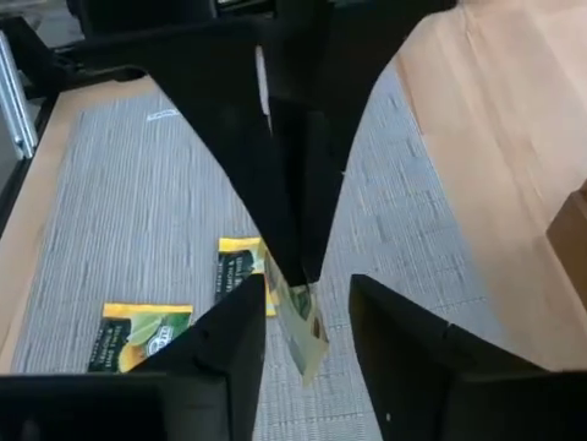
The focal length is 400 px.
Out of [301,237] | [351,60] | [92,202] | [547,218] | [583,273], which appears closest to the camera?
[351,60]

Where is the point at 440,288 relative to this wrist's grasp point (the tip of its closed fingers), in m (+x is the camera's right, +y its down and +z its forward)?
(0.092, 0.027, 0.158)

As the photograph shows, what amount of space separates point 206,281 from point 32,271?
175mm

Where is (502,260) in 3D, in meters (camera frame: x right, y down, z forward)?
(0.139, 0.027, 0.269)

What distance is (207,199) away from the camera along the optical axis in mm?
349

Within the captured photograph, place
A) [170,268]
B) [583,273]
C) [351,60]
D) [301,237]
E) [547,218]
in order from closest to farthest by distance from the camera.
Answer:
[351,60] → [301,237] → [583,273] → [547,218] → [170,268]

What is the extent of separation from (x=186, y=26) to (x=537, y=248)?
0.276m

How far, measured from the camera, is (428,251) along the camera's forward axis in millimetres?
283

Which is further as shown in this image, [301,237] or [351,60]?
[301,237]

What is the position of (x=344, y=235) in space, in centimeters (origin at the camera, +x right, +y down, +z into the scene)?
(3.8, 1.2, 30.3)

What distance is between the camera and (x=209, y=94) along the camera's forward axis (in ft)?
0.257

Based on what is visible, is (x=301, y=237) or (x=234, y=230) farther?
(x=234, y=230)

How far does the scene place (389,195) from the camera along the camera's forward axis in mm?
313

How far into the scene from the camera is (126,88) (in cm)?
46.5

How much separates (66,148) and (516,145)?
1.458ft

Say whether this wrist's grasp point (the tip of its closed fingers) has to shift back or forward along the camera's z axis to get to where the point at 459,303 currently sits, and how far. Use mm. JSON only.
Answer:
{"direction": "forward", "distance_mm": 151}

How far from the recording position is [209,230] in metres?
0.330

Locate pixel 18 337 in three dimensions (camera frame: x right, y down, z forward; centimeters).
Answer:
(-22.7, 9.7, 31.3)

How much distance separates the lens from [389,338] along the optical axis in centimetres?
7.8

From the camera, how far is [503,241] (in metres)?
0.276

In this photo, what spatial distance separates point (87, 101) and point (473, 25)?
1.440ft

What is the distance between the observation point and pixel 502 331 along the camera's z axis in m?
0.247

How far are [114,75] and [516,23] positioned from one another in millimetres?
445

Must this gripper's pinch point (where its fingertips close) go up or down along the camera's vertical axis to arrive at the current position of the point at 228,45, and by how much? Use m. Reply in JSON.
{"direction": "up", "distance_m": 0.051}

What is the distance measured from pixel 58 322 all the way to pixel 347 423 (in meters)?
0.241

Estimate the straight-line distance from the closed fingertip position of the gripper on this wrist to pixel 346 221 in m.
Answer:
0.203
